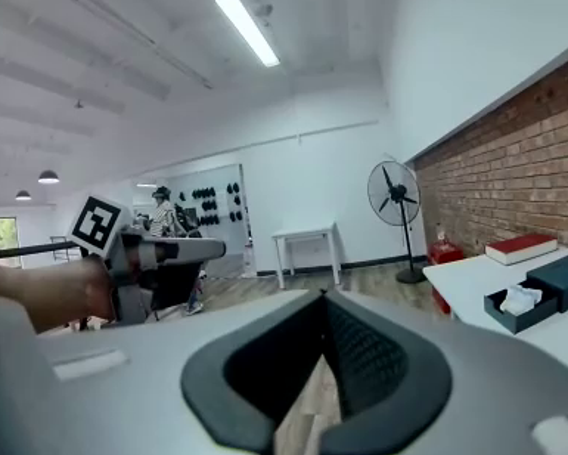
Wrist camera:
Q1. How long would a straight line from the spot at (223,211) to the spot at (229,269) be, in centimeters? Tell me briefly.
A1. Taking depth into account, the spot at (223,211) and the spot at (229,269) are 104.5 centimeters apart.

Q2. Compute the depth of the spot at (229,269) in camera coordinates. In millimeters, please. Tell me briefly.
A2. The spot at (229,269) lies at roughly 4146 millimeters from the camera.

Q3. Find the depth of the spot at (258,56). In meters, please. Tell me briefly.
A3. The spot at (258,56) sits 2.169 meters from the camera.

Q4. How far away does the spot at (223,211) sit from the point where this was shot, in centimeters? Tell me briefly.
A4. Relative to the camera, the spot at (223,211) sits at a depth of 400.0 centimeters.

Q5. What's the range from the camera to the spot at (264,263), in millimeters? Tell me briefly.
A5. Looking through the camera, the spot at (264,263) is about 3706 millimeters away.

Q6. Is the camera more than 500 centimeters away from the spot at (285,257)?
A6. No

